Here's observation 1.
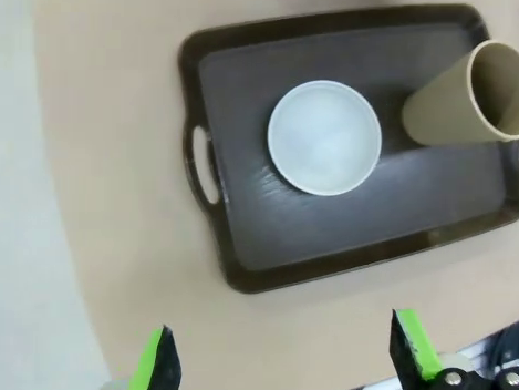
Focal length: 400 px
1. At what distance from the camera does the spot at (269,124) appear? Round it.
Approximately 43 centimetres.
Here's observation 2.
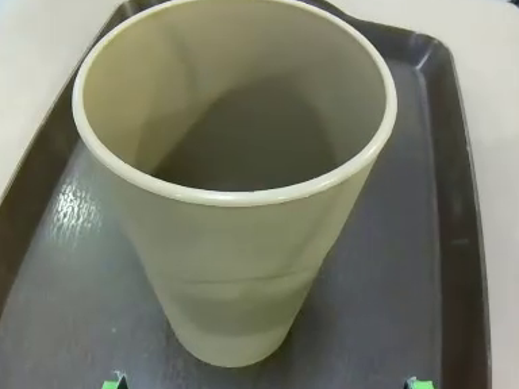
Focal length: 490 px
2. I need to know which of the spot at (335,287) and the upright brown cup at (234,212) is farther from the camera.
The spot at (335,287).
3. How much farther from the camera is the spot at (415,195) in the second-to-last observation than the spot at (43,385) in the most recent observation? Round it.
25 centimetres.
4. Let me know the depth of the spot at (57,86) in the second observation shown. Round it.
Approximately 37 centimetres.
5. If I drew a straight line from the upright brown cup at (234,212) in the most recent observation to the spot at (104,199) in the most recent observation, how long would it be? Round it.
Approximately 21 centimetres.
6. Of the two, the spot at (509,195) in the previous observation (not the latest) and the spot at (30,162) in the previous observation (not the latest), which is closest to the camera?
The spot at (30,162) in the previous observation (not the latest).
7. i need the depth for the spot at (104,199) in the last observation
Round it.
Approximately 29 centimetres.
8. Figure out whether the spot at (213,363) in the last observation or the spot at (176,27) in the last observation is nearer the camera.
The spot at (176,27) in the last observation.
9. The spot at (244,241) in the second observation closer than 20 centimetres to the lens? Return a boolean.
True
